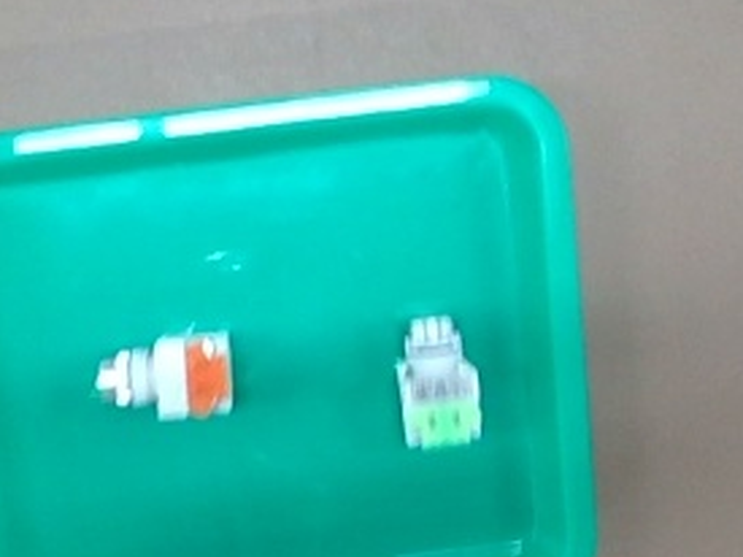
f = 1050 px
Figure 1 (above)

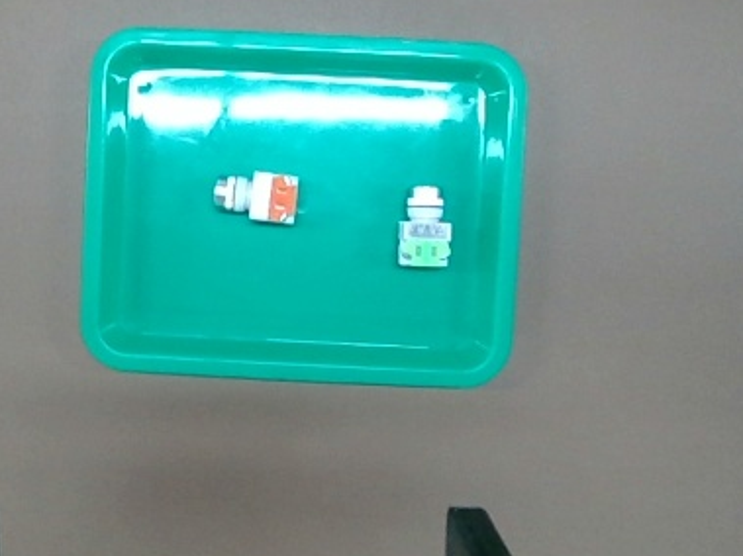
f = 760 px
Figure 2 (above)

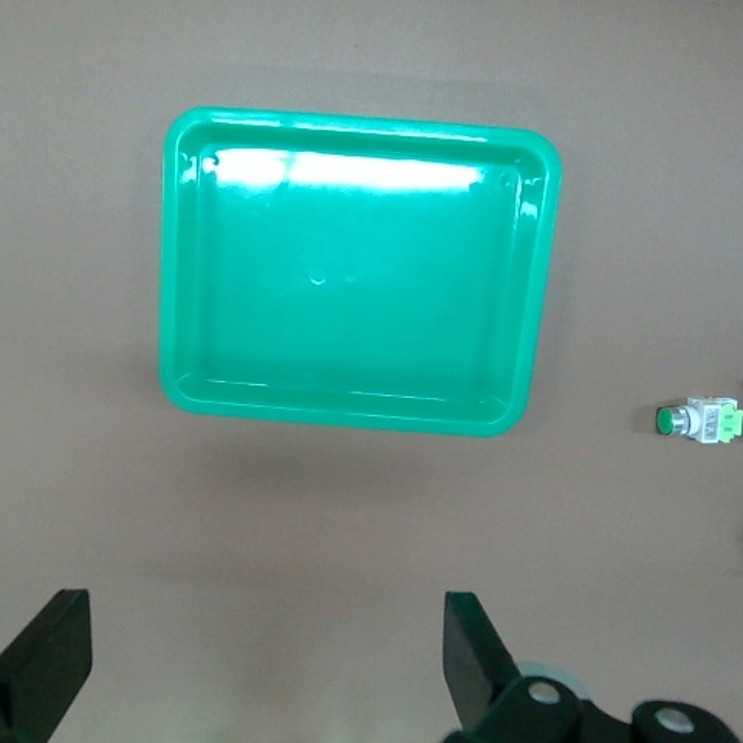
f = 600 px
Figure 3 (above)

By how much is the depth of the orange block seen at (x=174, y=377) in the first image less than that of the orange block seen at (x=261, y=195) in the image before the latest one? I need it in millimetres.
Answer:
80
